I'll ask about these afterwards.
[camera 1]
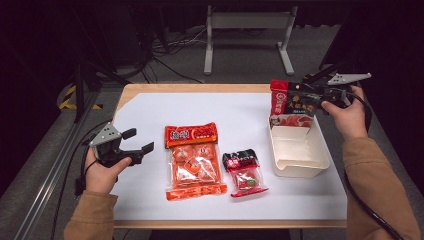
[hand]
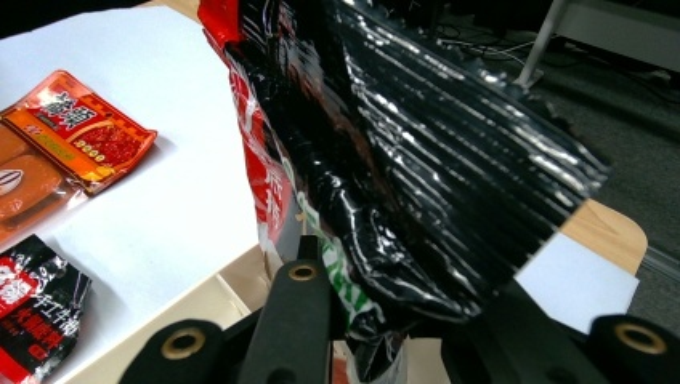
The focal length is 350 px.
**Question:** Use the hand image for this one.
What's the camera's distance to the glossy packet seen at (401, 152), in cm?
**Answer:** approx. 5.8 cm

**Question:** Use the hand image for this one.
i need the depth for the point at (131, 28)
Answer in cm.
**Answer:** approx. 52.4 cm

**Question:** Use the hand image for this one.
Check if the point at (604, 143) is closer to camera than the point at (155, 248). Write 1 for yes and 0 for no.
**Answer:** 0

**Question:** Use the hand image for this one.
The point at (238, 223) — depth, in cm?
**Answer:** approx. 30.1 cm

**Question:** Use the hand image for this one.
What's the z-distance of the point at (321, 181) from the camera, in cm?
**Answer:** approx. 7.2 cm

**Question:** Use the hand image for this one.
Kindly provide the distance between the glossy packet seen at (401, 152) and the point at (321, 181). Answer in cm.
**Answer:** approx. 2.0 cm

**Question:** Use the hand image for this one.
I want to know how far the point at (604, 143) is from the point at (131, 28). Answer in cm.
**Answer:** approx. 154.9 cm

